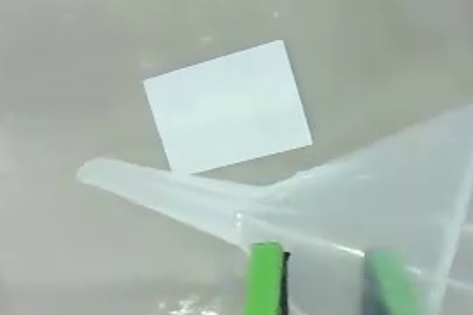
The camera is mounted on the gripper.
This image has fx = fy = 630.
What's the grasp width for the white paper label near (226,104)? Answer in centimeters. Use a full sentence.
The estimated width of the white paper label near (226,104) is 3.6 centimeters.
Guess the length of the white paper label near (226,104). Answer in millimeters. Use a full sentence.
The physical length of the white paper label near (226,104) comes to roughly 51 millimeters.
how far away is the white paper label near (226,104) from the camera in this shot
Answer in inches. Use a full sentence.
The distance between the lens and the white paper label near (226,104) is 8.3 inches.
